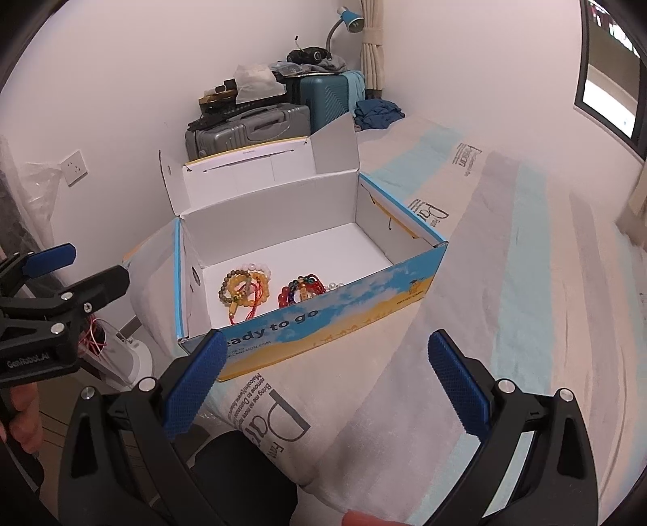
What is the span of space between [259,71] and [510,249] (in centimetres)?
97.0

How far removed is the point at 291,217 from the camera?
17.63 inches

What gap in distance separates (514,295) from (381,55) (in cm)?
120.2

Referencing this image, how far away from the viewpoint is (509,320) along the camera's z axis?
358mm

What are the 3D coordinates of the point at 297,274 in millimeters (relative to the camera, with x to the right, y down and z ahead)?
(-56, 19, 418)

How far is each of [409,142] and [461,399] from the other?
3.414 ft

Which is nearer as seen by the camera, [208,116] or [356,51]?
[208,116]

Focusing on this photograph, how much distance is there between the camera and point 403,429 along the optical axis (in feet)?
0.818

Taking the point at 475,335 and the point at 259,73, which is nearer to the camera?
the point at 475,335

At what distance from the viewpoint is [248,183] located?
0.580 metres

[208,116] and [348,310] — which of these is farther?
[208,116]

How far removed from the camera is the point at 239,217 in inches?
15.68

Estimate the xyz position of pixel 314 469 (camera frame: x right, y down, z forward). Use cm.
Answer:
(-1.8, 24.4, 21.8)

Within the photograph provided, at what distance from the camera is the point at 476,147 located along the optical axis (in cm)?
88.2

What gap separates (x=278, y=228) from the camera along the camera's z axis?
1.475 feet

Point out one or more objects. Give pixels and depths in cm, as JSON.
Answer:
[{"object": "bed", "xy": [525, 283], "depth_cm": 42.3}]

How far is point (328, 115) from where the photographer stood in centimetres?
93.0

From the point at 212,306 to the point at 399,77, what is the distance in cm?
130.1
